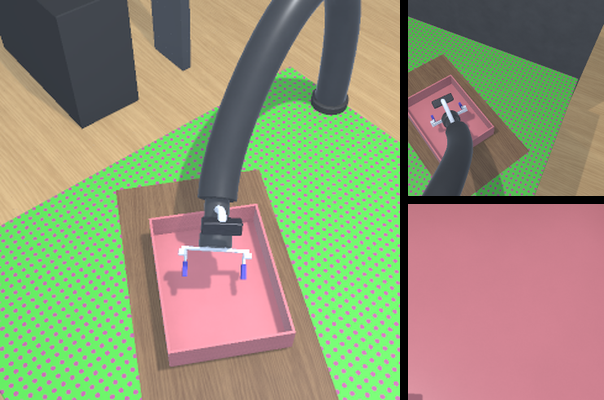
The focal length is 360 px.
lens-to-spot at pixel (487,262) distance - 7 in
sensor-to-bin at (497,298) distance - 7 in
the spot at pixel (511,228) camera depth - 8 in
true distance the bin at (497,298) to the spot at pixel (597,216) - 3 in
